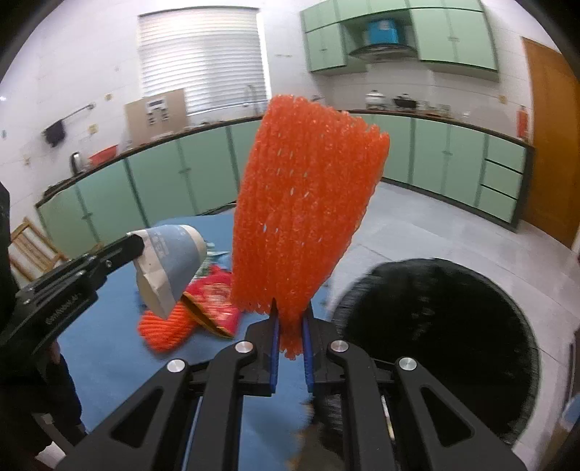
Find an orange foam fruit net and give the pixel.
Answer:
(305,203)

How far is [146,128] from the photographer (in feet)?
4.536

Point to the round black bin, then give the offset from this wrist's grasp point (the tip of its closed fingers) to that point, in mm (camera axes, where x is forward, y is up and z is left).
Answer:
(435, 344), offset (214, -159, -287)

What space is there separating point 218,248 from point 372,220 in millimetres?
1336

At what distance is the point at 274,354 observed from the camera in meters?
0.075

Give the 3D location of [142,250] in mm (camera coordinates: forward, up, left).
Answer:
(129, -3, 102)

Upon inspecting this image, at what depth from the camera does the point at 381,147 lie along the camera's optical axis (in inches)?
2.99

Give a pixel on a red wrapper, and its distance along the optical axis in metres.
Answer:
[218,301], 0.297 metres

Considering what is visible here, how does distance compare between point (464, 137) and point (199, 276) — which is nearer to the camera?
point (199, 276)

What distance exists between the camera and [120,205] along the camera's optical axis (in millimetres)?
1331

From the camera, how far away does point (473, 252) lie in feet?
3.609

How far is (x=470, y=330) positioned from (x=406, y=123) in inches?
82.75

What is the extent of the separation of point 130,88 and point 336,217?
2473mm

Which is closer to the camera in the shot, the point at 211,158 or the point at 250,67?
the point at 211,158

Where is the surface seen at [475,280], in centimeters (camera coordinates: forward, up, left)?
(27.7, -5.7, -31.0)

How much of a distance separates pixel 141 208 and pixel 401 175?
8.009 ft

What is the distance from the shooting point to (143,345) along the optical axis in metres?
0.264

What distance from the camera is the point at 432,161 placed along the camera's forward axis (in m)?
1.670

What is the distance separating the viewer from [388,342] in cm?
35.2

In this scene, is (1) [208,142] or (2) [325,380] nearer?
(2) [325,380]
